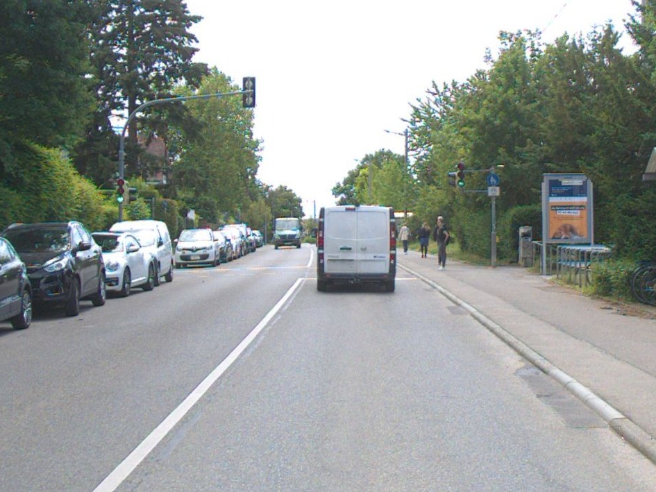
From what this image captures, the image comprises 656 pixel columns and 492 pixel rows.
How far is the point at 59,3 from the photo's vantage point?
2806 centimetres

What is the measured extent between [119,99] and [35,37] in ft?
160

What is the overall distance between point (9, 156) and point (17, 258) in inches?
437

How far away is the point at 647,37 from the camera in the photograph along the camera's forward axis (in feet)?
76.2

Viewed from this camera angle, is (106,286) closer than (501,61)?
Yes

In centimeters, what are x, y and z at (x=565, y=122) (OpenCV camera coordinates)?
(738, -366, 3440)

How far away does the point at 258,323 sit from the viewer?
17.3 metres

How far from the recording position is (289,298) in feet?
76.2

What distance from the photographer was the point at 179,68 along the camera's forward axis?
79489 mm

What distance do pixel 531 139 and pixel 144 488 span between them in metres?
37.4

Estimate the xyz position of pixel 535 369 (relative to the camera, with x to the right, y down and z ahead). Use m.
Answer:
(2.28, 1.29, 12.21)

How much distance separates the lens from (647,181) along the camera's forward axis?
22764 mm

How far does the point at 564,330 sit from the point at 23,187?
19.8 meters

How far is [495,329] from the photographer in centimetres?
1656

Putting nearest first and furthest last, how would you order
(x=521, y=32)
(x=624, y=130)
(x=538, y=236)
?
(x=624, y=130), (x=538, y=236), (x=521, y=32)

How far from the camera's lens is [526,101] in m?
42.6

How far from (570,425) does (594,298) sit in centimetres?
1440

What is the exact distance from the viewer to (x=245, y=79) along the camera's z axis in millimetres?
39897

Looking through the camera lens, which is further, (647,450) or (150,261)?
(150,261)

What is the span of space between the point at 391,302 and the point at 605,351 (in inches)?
357

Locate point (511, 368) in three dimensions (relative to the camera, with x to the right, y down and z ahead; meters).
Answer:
(1.97, 1.26, 11.97)

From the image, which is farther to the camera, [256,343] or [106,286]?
[106,286]

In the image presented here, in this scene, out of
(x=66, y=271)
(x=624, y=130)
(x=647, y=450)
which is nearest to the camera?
(x=647, y=450)
